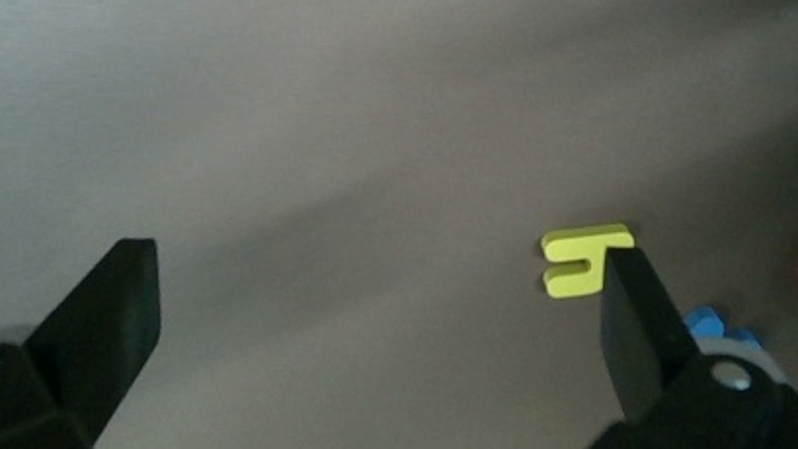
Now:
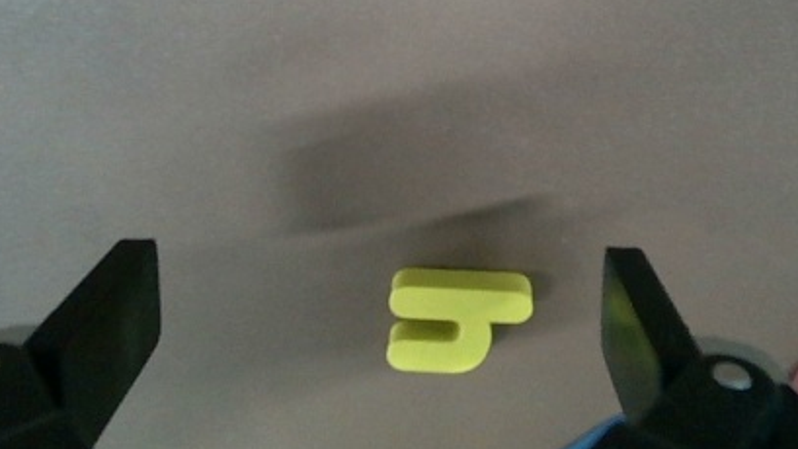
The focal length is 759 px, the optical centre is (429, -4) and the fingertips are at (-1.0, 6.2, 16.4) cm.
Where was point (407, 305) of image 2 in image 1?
[557, 253]
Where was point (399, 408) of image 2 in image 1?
[552, 326]
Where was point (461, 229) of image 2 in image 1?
[572, 201]
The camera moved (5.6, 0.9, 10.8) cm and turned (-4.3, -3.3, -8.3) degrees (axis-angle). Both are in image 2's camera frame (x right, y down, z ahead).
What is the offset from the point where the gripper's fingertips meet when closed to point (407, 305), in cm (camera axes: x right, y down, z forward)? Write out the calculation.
Match in image 1: (557, 253)
Lens distortion: small
Without the rotation = (557, 253) rotated by (4.3, 3.3, 8.3) degrees = (565, 212)
Shift in x = 565 - 407 = 158 px
Pixels from centre = 565 - 429 = 136 px
Depth = (focal length * move right - pixels from centre * move ahead) / shift = (759 * 5.6 - 136 * 10.8) / 158 = (4250.4 - 1468.8) / 158 = 2781.6 / 158 = 17.6 cm
Right of the camera = (x - centre x) * depth / focal length = (407 - 429) * 17.6 / 759 = -0.5 cm
Down from the camera = (y - centre y) * depth / focal length = (305 - (-4)) * 17.6 / 759 = 7.2 cm
From the fingertips = (right, down, depth) - fingertips = (-0.5, 7.2, 17.6) - (-1.0, 6.2, 16.4) = (0.5, 1.0, 1.2) cm
Would closing now pinch that exact spot? maybe
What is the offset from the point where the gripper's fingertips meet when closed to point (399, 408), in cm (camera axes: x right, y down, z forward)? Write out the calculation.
Match in image 1: (552, 326)
Lens distortion: small
Without the rotation = (552, 326) rotated by (4.3, 3.3, 8.3) degrees = (549, 280)
Shift in x = 549 - 399 = 150 px
Pixels from centre = 549 - 429 = 120 px
Depth = (focal length * move right - pixels from centre * move ahead) / shift = (759 * 5.6 - 120 * 10.8) / 150 = (4250.4 - 1296) / 150 = 2954.4 / 150 = 19.7 cm
Right of the camera = (x - centre x) * depth / focal length = (399 - 429) * 19.7 / 759 = -0.8 cm
Down from the camera = (y - centre y) * depth / focal length = (408 - (-4)) * 19.7 / 759 = 10.7 cm
From the fingertips = (right, down, depth) - fingertips = (-0.8, 10.7, 19.7) - (-1.0, 6.2, 16.4) = (0.2, 4.5, 3.3) cm
Would closing now pinch that exact spot? no
